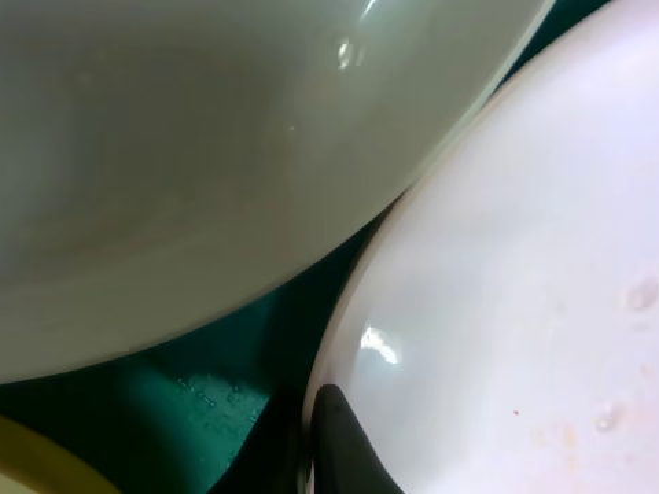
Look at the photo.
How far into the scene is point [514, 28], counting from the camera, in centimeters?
8.6 centimeters, roughly.
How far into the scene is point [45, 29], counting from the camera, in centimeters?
7.1 centimeters, roughly.
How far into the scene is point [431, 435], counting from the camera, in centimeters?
11.4 centimeters, roughly.
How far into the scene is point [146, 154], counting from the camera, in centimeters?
8.2 centimeters, roughly.
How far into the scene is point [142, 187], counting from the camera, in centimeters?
8.3 centimeters, roughly.
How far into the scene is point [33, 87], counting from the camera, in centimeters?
7.3 centimeters, roughly.
